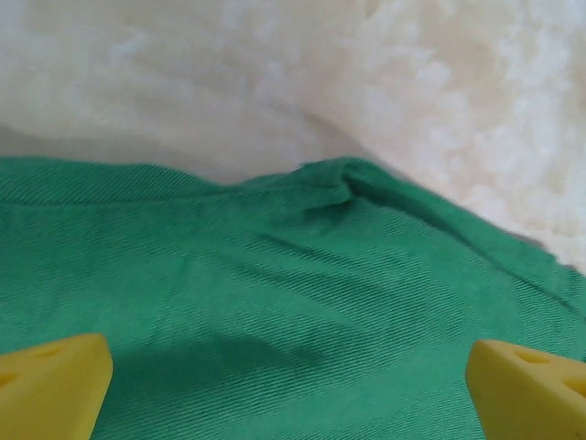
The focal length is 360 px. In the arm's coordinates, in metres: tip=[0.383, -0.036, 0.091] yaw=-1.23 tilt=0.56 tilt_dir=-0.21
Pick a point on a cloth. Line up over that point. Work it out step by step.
Cloth: pixel (314, 302)
Spot straight below the gripper: (238, 299)
Error right in the picture ≈ 0.036 m
Error up in the picture ≈ -0.002 m
Picture right, in the arm's axes = (cos(yaw), sin(yaw)) = (cos(-1.23), sin(-1.23)) = (0.334, -0.942)
Picture up, in the arm's axes = (-sin(yaw), cos(yaw)) = (0.942, 0.334)
Move = error right × picture right + error up × picture up = 0.036 × (0.334, -0.942) + (-0.002) × (0.942, 0.334) = (0.010, -0.035) m
Goal = tip + move = (0.383, -0.036) + (0.010, -0.035) = (0.393, -0.071) m
Distance to move = √(0.010² + (-0.035)²) = 0.036 m
Lined up before the move (within 0.02 m)? 0.036 ≥ 0.02, so no
